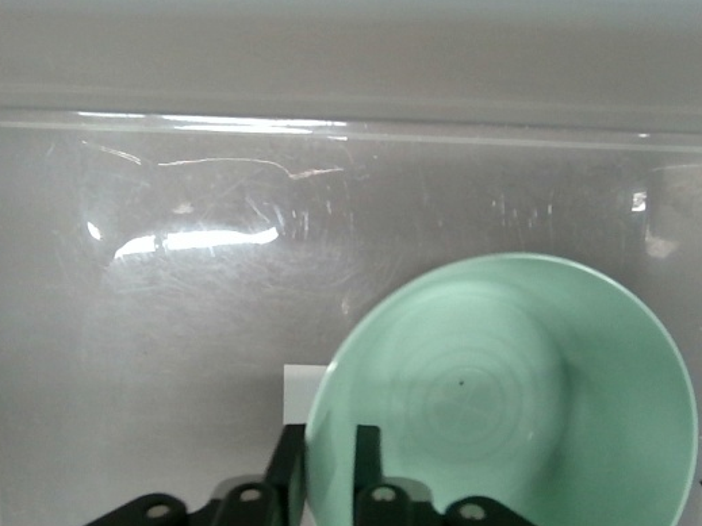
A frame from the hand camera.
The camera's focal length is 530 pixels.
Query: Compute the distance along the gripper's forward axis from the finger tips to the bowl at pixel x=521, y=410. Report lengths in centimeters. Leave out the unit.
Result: 4.2
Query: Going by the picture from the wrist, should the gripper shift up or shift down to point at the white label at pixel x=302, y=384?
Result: up
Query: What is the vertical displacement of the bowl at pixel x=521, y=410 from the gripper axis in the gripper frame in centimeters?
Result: up: 0.7
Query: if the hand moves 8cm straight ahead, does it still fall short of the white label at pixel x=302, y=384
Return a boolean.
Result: false
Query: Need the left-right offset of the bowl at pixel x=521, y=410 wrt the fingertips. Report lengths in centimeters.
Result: right: 7.3
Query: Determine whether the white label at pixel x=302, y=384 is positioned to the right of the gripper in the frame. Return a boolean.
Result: false
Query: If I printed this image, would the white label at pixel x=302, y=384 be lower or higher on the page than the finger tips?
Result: higher
